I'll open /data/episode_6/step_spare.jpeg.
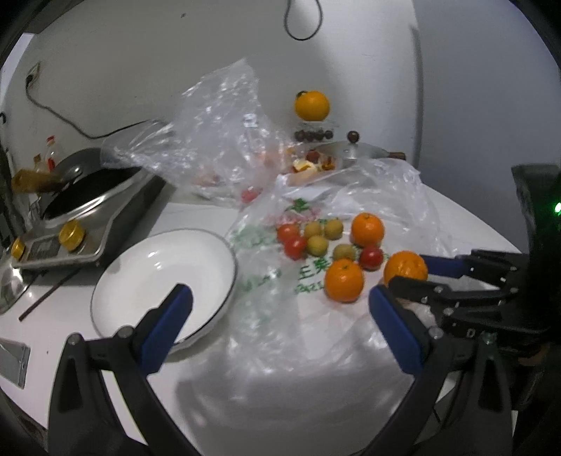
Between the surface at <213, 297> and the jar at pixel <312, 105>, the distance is 513 mm.
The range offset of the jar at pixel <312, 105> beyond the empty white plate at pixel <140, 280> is 277 mm.
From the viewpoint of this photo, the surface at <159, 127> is 453 mm away.
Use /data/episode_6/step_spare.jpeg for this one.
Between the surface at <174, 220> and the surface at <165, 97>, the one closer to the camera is the surface at <174, 220>.
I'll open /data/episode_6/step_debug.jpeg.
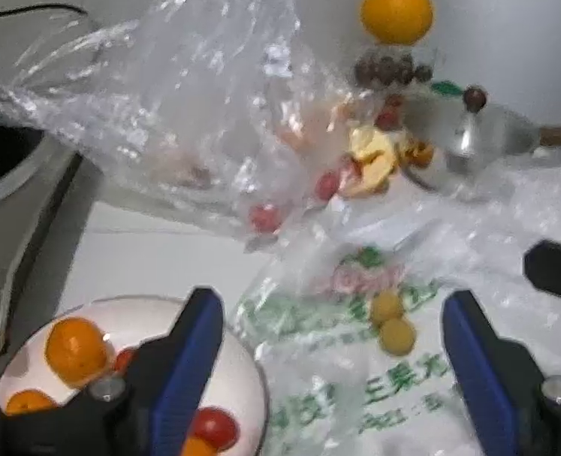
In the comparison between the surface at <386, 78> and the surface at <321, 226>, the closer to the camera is the surface at <321, 226>.
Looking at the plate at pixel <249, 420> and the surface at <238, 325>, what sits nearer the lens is the plate at pixel <249, 420>.
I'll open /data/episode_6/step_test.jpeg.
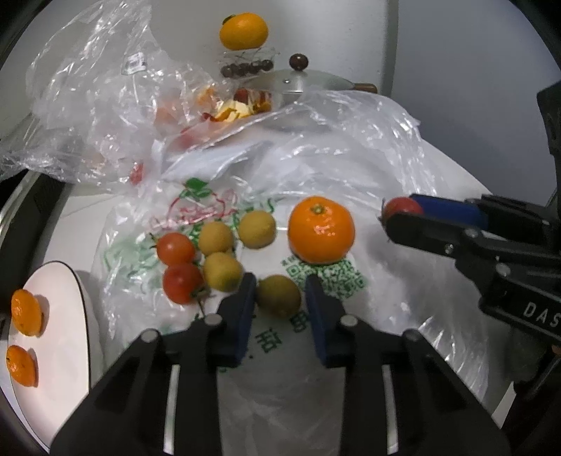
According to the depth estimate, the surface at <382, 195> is 167 mm from the camera.
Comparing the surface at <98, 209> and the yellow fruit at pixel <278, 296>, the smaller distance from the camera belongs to the yellow fruit at pixel <278, 296>.
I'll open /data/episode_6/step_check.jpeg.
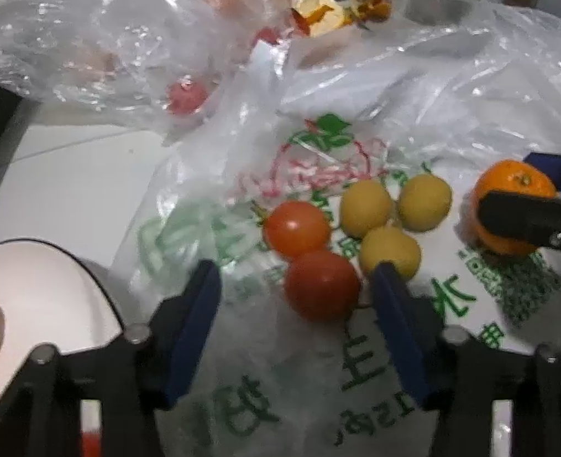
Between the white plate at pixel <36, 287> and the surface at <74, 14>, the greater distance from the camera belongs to the surface at <74, 14>.
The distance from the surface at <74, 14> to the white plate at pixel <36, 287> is 174 mm.
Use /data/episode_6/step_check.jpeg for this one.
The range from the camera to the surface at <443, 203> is 141 mm.
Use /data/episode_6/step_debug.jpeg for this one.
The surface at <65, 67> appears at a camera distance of 444 mm.
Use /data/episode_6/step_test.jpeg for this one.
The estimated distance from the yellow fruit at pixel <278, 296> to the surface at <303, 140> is 114 mm.
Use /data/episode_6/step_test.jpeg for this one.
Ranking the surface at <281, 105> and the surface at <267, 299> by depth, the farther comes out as the surface at <281, 105>.
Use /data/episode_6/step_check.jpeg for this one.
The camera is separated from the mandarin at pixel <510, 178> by 120 mm.
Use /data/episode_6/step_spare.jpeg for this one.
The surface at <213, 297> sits 196 mm from the camera.
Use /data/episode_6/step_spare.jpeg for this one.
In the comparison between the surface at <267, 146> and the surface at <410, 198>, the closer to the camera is the surface at <410, 198>.
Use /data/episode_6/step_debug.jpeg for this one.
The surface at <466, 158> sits 428 mm from the camera.
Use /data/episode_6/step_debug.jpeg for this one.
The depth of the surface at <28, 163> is 362 mm.
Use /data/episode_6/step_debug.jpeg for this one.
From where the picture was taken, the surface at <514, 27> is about 700 mm away.
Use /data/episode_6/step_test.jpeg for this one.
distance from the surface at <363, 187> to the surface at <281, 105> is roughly 164 mm
